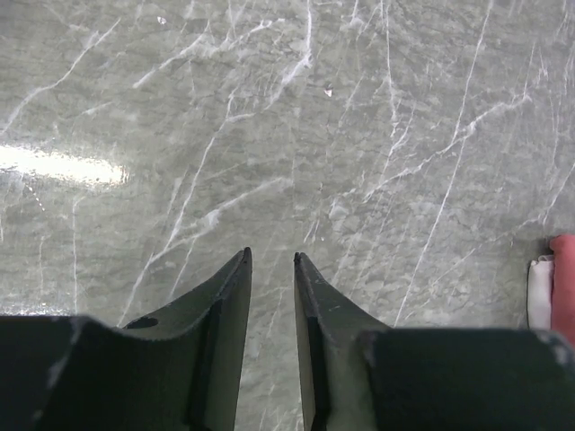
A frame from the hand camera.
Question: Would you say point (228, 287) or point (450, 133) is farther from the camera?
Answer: point (450, 133)

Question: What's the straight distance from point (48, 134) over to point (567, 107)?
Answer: around 29.1 inches

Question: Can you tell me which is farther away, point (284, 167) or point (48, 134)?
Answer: point (284, 167)

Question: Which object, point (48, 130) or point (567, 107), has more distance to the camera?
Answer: point (567, 107)

